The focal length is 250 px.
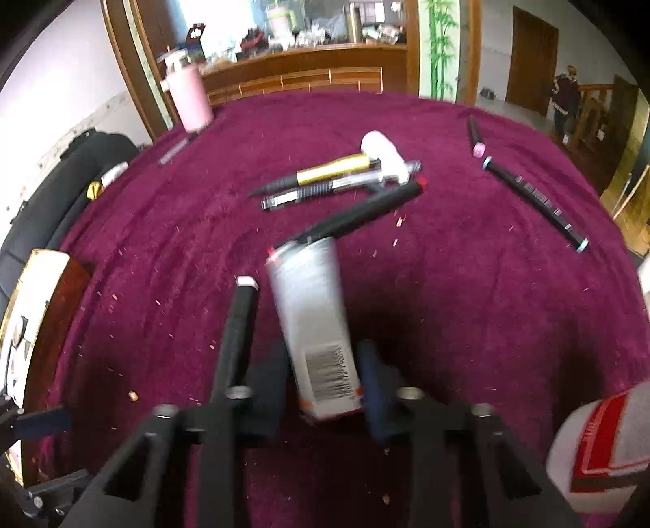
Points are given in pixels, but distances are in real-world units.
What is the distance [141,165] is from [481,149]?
0.557 m

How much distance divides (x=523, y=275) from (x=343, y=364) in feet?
0.514

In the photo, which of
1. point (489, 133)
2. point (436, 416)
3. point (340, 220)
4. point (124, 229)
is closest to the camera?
point (436, 416)

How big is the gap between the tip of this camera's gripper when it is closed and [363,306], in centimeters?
3.9

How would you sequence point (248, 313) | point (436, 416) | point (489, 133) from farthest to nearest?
point (489, 133) → point (248, 313) → point (436, 416)

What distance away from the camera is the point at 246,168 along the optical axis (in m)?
0.261

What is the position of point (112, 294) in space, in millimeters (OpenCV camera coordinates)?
(-209, 14, 185)

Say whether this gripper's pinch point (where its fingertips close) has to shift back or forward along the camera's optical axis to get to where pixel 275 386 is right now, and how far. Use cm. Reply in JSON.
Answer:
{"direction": "back", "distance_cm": 4.4}

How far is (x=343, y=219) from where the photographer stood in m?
0.179

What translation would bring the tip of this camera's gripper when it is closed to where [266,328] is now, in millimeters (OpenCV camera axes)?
(-35, -7, 21)

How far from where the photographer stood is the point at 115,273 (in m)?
0.200

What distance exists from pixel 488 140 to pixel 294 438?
0.408m

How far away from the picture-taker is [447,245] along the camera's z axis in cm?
16.9

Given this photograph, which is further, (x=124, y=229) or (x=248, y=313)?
(x=124, y=229)

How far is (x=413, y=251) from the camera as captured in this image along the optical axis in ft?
0.558

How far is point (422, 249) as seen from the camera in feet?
0.557

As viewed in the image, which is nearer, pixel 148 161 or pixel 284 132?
pixel 284 132

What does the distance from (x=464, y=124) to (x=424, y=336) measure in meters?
0.366

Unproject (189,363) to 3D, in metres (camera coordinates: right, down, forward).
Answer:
(-0.087, 0.055, 0.141)

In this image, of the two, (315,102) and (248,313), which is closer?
(248,313)

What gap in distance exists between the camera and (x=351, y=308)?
0.497ft

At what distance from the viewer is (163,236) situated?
0.217 metres

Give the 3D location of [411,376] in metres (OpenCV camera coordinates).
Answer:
(0.049, 0.053, 0.124)

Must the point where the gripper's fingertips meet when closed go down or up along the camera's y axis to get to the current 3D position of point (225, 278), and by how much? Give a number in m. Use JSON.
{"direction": "up", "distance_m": 0.038}

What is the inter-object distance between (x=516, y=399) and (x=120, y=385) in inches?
10.81

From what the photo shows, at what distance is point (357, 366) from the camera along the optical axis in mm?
107

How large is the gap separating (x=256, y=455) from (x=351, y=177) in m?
0.219
